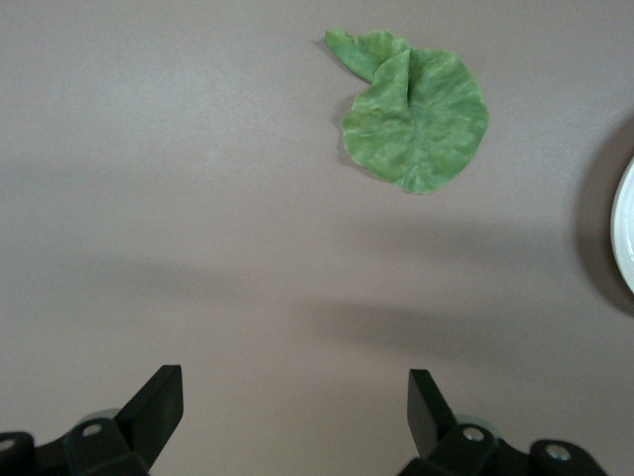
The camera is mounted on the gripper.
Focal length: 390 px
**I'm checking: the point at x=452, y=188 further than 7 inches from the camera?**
Yes

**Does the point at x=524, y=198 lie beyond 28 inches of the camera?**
No

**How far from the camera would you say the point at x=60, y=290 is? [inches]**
~13.8 inches

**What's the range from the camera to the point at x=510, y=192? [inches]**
~12.4 inches

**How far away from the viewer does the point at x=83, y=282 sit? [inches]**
~13.7 inches

